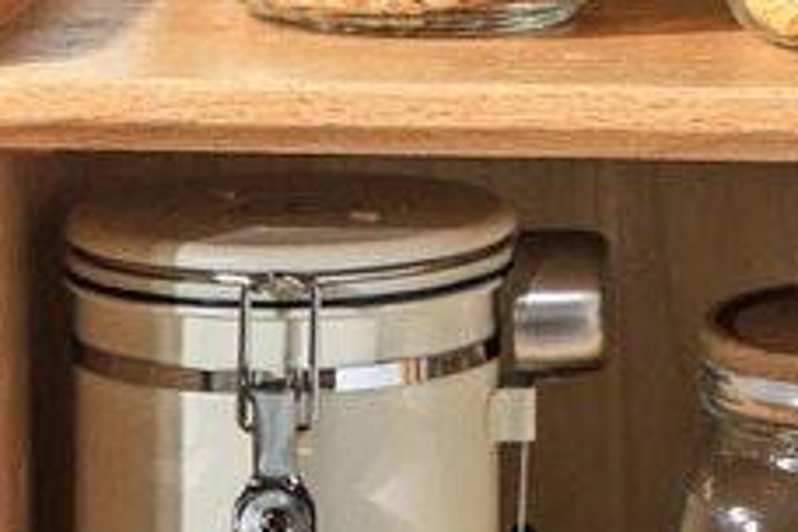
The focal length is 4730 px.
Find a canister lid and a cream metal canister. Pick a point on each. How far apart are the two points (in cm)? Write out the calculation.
Canister lid: pixel (292, 239), depth ≈ 130.0 cm
Cream metal canister: pixel (299, 526), depth ≈ 128.9 cm
Offset in the image plane ≈ 7.7 cm
Depth offset = 130.0 − 128.9 = 1.1 cm
Distance = √(offset in the image plane² + depth offset²) = √(7.7² + 1.1²) = 7.8 cm
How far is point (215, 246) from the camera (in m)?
1.30
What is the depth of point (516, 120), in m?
1.22
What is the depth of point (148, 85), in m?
1.23
